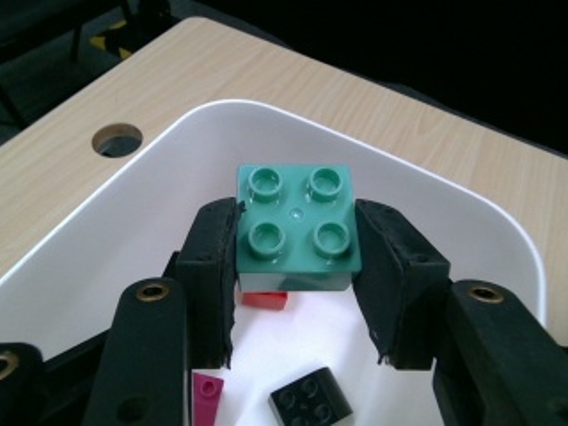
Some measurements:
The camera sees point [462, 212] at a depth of 0.19 metres.
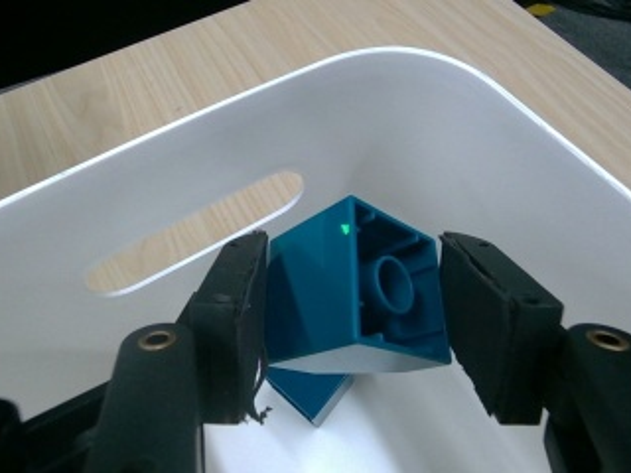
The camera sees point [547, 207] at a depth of 0.12 metres.
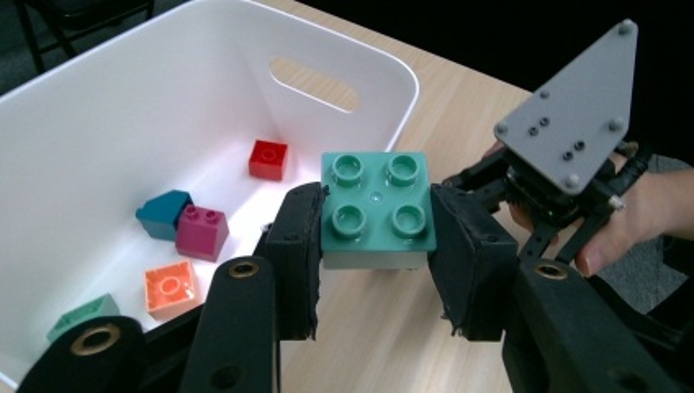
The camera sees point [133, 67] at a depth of 0.23 metres.
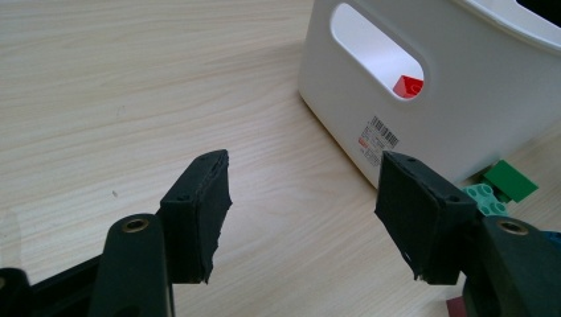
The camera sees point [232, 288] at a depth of 0.18 metres.
